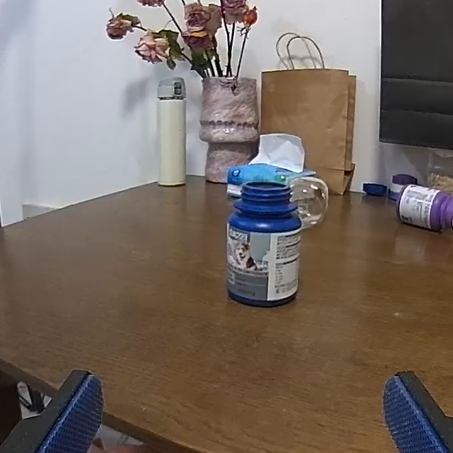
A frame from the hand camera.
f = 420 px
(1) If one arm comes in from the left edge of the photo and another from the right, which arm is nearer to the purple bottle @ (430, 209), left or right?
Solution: right
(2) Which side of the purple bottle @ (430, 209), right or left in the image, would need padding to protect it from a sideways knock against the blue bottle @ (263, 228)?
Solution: left
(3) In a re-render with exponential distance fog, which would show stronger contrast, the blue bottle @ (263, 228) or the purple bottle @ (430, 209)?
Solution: the blue bottle
